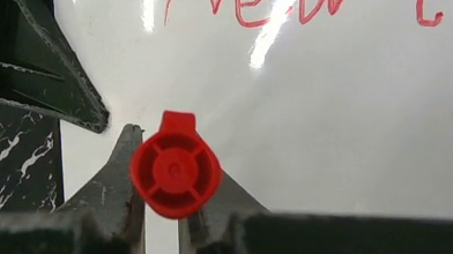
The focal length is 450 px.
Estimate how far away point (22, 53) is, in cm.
25.7
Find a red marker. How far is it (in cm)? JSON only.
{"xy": [176, 170], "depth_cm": 7.9}
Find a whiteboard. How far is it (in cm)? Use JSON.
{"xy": [384, 99], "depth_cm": 18.8}
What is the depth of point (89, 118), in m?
0.255
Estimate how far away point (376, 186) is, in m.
0.197
